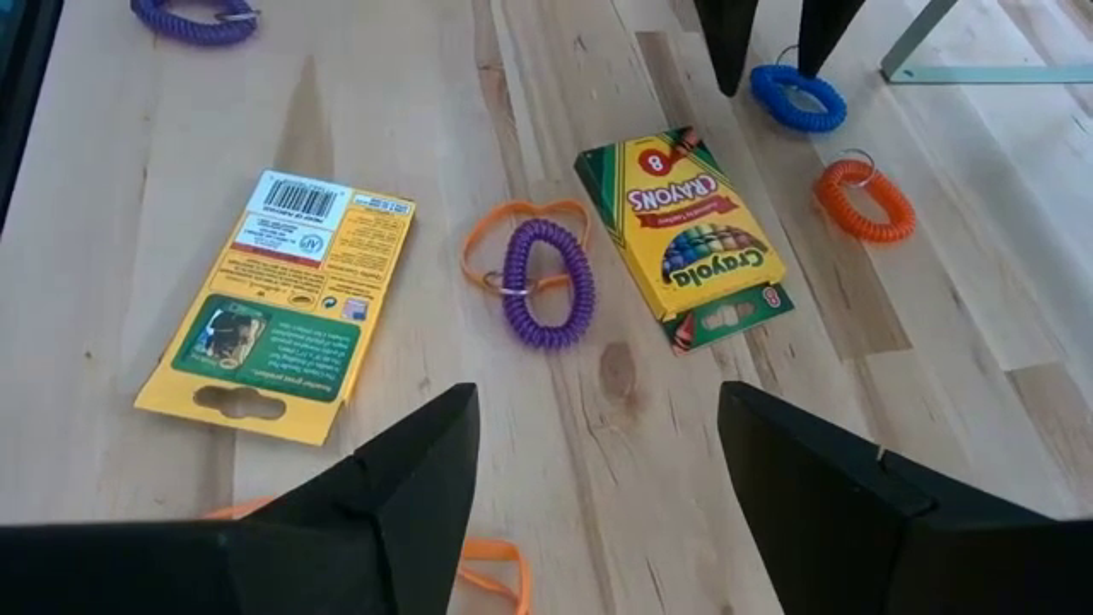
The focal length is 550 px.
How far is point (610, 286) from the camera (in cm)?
26.3
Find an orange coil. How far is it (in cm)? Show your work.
Pixel: (847, 171)
Edge pixels: (825, 170), (904, 237)
Size in the image = √((904 - 825)² + (237 - 170)²) = 104 px
Actual size ≈ 5.6 cm
Depth = focal length · actual size / size in the image = 550 · 5.6 / 104 = 29.6 cm
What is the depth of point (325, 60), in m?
0.298
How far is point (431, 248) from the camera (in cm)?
25.7
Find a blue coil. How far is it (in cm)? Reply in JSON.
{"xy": [776, 77], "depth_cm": 33.7}
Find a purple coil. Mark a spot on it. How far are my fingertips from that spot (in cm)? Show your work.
Where the fingertips would meet: at (613, 397), depth ≈ 10.9 cm
Purple coil: at (540, 335), depth ≈ 23.7 cm
Ahead = object depth - fingertip depth = 23.7 - 10.9 = 12.8 cm
Right of the fingertips ≈ -1.9 cm
Down from the fingertips ≈ -0.5 cm
Distance = √(ahead² + right² + down²) = √(12.8² + (-1.9)² + (-0.5)²) = 12.9 cm
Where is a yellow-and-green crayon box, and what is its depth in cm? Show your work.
Pixel: (701, 257)
Edge pixels: (635, 139), (740, 329)
Size in the image = √((740 - 635)² + (329 - 139)²) = 217 px
Actual size ≈ 11.2 cm
Depth = focal length · actual size / size in the image = 550 · 11.2 / 217 = 28.4 cm
